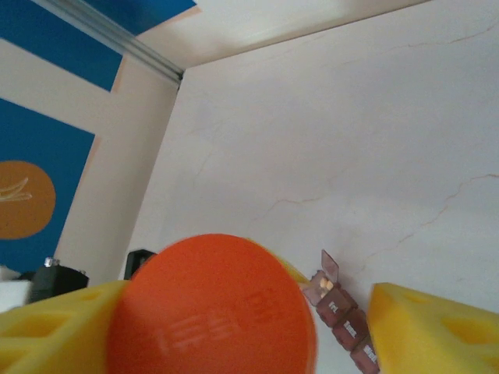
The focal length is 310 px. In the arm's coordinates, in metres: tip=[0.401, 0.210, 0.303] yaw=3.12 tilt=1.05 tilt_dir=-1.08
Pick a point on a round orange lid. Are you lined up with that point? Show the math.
Round orange lid: pixel (212, 305)
Where the gripper would land if lowered vertically: (252, 296)
Error right in the image: about 0.007 m (as if seen from straight overhead; perspective puts the point's pixel left of the landing spot)
Error up in the image: about -0.004 m
Image right, in the arm's axes = (cos(yaw), sin(yaw)) = (cos(3.12), sin(3.12)) = (-1.000, 0.022)
Image up, in the arm's axes = (-sin(yaw), cos(yaw)) = (-0.022, -1.000)
Move = error right * image right + error up * image up = 0.007 * (-1.000, 0.022) + (-0.004) * (-0.022, -1.000) = (-0.007, 0.004) m
Target = tip + move = (0.401, 0.210) + (-0.007, 0.004) = (0.394, 0.214) m
Length of the move = sqrt((-0.007)^2 + 0.004^2) = 0.008 m
Lined up (within 0.02 m)? 0.008 < 0.02, so yes
